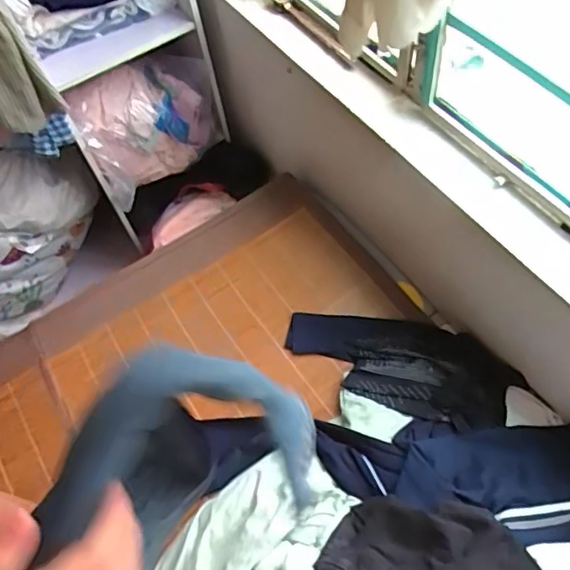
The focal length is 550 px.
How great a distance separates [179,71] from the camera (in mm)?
1441

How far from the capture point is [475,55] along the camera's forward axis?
41.55 inches

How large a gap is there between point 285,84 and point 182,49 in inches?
13.49

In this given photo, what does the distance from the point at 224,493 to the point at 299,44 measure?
916 millimetres

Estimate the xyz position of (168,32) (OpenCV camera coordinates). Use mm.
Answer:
(-280, -623, 1373)

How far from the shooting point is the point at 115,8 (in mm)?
1296

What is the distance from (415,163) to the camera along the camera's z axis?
0.99m

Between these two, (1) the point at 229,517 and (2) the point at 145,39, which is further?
(2) the point at 145,39

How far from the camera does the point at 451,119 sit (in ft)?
3.19

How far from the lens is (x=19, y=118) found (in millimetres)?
1233

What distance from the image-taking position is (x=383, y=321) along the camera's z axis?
1158mm

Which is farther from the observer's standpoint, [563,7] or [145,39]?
[145,39]

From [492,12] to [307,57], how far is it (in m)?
0.45

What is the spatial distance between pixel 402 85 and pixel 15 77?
31.05 inches

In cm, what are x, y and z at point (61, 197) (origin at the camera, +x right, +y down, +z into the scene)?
(-59.9, -24.0, 153.8)

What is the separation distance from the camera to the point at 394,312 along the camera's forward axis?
3.825ft

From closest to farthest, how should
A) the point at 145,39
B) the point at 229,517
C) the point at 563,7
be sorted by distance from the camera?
1. the point at 563,7
2. the point at 229,517
3. the point at 145,39

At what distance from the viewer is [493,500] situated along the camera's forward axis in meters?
0.87

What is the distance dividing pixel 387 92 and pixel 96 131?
31.33 inches

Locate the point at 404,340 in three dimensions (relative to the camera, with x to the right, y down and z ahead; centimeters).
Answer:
(25.1, 11.2, 111.8)

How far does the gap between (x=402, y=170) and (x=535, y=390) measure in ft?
1.59

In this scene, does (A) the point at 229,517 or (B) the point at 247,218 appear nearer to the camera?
(A) the point at 229,517

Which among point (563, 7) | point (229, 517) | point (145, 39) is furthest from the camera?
point (145, 39)
